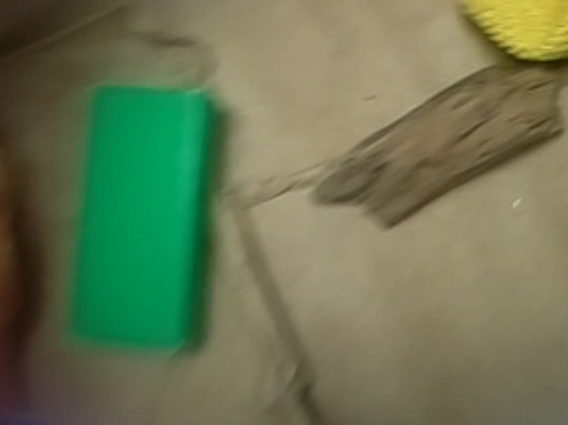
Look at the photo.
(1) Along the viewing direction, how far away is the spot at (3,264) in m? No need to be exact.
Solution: 0.16 m
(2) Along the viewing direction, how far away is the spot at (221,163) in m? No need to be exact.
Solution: 0.18 m
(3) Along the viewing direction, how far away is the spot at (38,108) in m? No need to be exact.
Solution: 0.18 m
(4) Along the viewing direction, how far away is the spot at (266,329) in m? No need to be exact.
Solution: 0.17 m
